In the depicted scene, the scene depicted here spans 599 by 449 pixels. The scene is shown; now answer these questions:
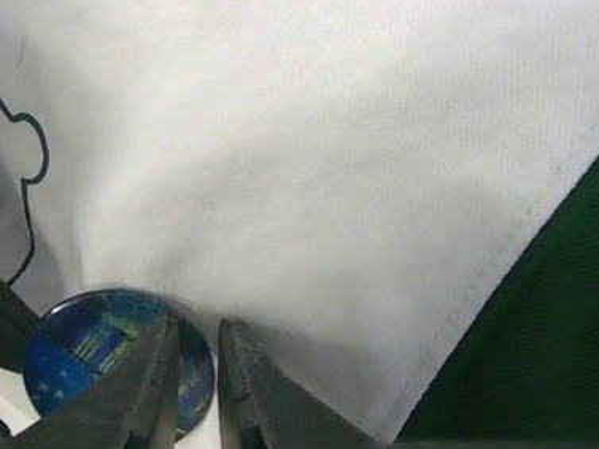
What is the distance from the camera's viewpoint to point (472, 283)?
0.392ft

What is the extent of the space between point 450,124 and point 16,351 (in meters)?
0.110

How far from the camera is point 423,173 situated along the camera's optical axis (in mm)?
119

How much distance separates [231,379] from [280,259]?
3.3 centimetres

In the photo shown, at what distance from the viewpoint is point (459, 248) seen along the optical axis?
0.119 m

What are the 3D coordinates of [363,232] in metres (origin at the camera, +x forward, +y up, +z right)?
(0.126, -0.002, 0.011)

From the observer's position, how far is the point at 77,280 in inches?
6.52

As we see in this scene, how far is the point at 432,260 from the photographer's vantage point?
122 millimetres

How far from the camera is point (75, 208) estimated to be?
0.526ft

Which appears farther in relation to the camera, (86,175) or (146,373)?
(86,175)

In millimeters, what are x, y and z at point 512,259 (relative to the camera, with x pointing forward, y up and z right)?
(115, -6, 34)

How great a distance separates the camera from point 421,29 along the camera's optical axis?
0.370 ft

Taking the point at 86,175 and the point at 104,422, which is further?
the point at 86,175

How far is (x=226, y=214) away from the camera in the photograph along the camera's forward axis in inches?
5.49

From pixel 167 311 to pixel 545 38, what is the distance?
0.091 meters
